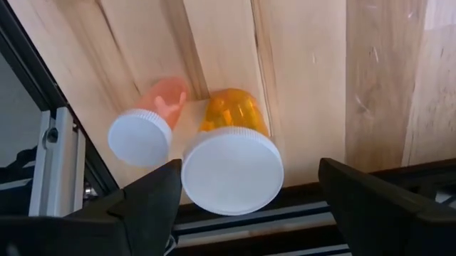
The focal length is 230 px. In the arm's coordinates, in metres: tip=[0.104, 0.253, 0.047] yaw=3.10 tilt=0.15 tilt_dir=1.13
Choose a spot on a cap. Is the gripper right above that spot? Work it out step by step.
Cap: at (231, 174)
Where the gripper would land: (255, 167)
Error right in the picture ≈ -0.010 m
Error up in the picture ≈ 0.006 m, ignoring height (the point only appears below the landing spot because of the viewpoint)
Picture right, in the arm's axes = (cos(yaw), sin(yaw)) = (cos(3.10), sin(3.10)) = (-0.999, 0.042)
Picture up, in the arm's axes = (-sin(yaw), cos(yaw)) = (-0.042, -0.999)
Move = error right × picture right + error up × picture up = -0.010 × (-0.999, 0.042) + 0.006 × (-0.042, -0.999) = (0.010, -0.006) m
New position = tip + move = (0.104, 0.253) + (0.010, -0.006) = (0.114, 0.247) m
Distance to move = √(0.010² + (-0.006)²) = 0.012 m
Lined up (within 0.02 m)? 0.012 < 0.02, so yes
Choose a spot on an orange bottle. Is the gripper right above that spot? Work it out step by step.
Orange bottle: at (140, 136)
Where the gripper would land: (255, 167)
Error right in the picture ≈ -0.049 m
Error up in the picture ≈ 0.019 m
Picture right, in the arm's axes = (cos(yaw), sin(yaw)) = (cos(3.10), sin(3.10)) = (-0.999, 0.042)
Picture up, in the arm's axes = (-sin(yaw), cos(yaw)) = (-0.042, -0.999)
Move = error right × picture right + error up × picture up = -0.049 × (-0.999, 0.042) + 0.019 × (-0.042, -0.999) = (0.048, -0.021) m
New position = tip + move = (0.104, 0.253) + (0.048, -0.021) = (0.152, 0.232) m
Distance to move = √(0.048² + (-0.021)²) = 0.052 m
Lined up (within 0.02 m)? 0.052 ≥ 0.02, so no
